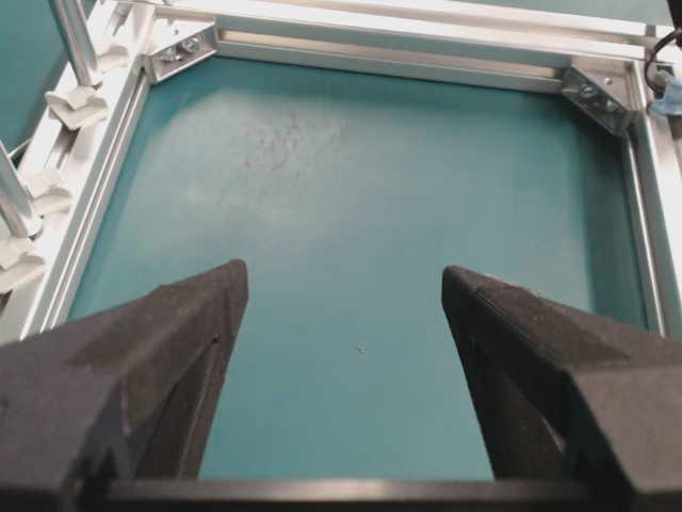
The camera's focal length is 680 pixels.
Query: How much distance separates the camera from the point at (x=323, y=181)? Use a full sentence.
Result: The camera sees the point at (x=323, y=181) at a depth of 32.1 cm.
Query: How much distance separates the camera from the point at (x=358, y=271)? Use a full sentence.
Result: The camera sees the point at (x=358, y=271) at a depth of 29.6 cm.
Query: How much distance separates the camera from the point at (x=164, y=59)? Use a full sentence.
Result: The camera sees the point at (x=164, y=59) at a depth of 33.7 cm.
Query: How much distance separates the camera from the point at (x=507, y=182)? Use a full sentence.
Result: The camera sees the point at (x=507, y=182) at a depth of 32.7 cm.
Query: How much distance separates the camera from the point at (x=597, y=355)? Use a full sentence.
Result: The camera sees the point at (x=597, y=355) at a depth of 9.6 cm.
